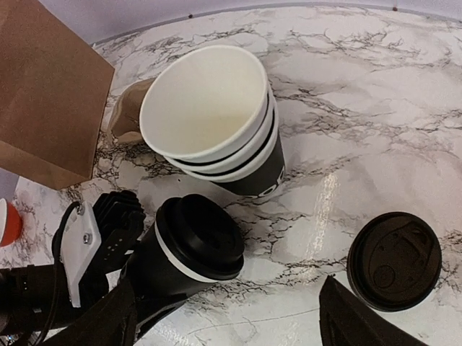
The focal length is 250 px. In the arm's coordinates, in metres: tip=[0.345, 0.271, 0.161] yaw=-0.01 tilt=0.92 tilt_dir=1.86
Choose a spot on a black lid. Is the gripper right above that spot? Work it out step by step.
Black lid: at (198, 231)
Going straight down, the gripper lands at: (281, 280)
Gap right in the image: about -0.048 m
Gap up in the image: about 0.042 m
Image right, in the arm's axes = (cos(yaw), sin(yaw)) = (cos(-0.01), sin(-0.01)) = (1.000, -0.010)
Image up, in the arm's axes = (-sin(yaw), cos(yaw)) = (0.010, 1.000)
Move = gap right * image right + gap up * image up = -0.048 * (1.000, -0.010) + 0.042 * (0.010, 1.000) = (-0.048, 0.042) m
New position = tip + move = (0.345, 0.271) + (-0.048, 0.042) = (0.297, 0.313) m
Length of the move = sqrt((-0.048)^2 + 0.042^2) = 0.064 m
Lined up (within 0.02 m)? 0.064 >= 0.02, so no
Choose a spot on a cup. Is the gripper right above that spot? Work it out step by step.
Cup: at (196, 86)
Going straight down, the gripper lands at: (281, 280)
Gap right in the image: about -0.028 m
Gap up in the image: about 0.134 m
Image right, in the arm's axes = (cos(yaw), sin(yaw)) = (cos(-0.01), sin(-0.01)) = (1.000, -0.010)
Image up, in the arm's axes = (-sin(yaw), cos(yaw)) = (0.010, 1.000)
Move = gap right * image right + gap up * image up = -0.028 * (1.000, -0.010) + 0.134 * (0.010, 1.000) = (-0.027, 0.134) m
New position = tip + move = (0.345, 0.271) + (-0.027, 0.134) = (0.318, 0.405) m
Length of the move = sqrt((-0.027)^2 + 0.134^2) = 0.137 m
Lined up (within 0.02 m)? 0.137 >= 0.02, so no
